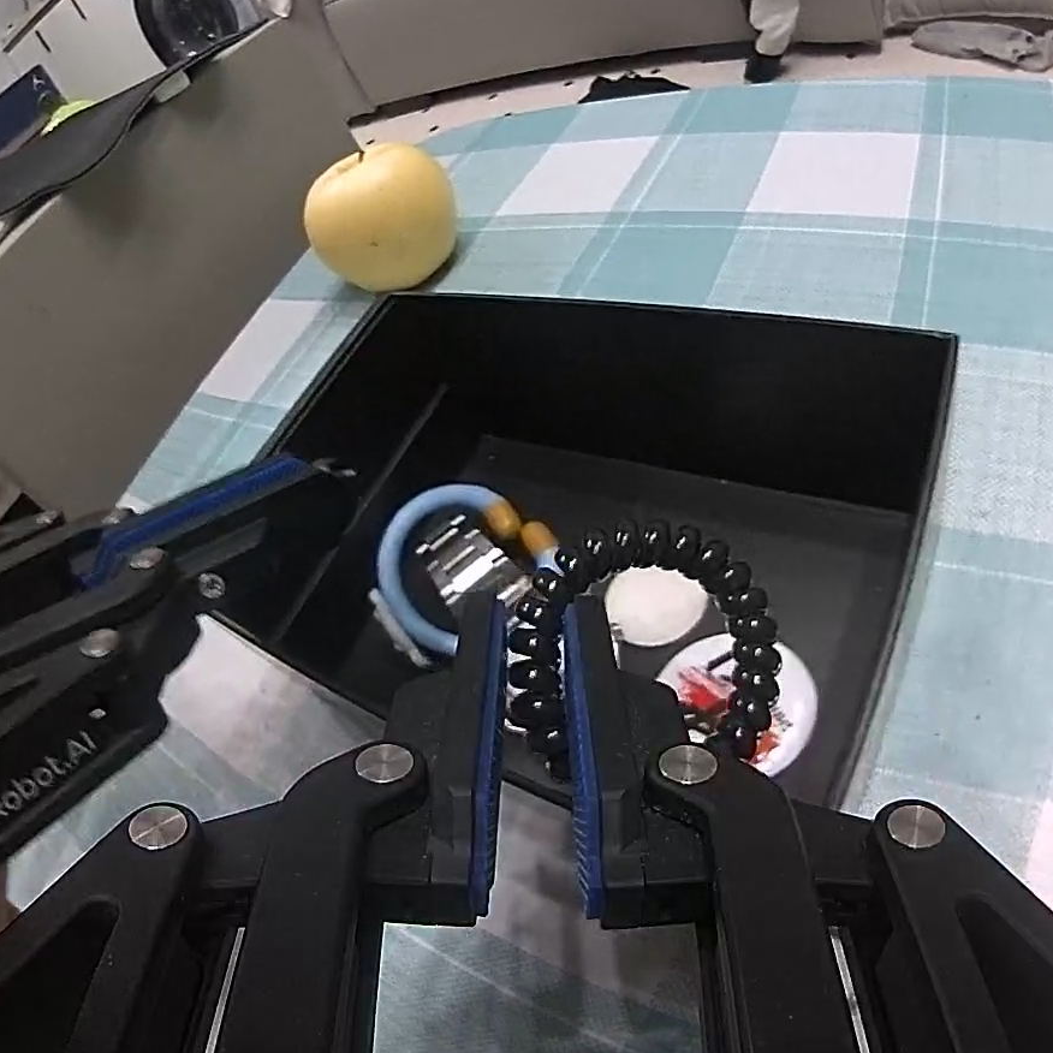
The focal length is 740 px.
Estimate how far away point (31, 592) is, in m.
0.133
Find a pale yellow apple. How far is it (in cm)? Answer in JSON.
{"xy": [378, 219], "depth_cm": 32.8}
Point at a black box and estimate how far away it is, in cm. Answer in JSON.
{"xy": [785, 435], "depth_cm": 19.5}
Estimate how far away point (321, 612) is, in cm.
22.3
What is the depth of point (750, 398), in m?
0.189
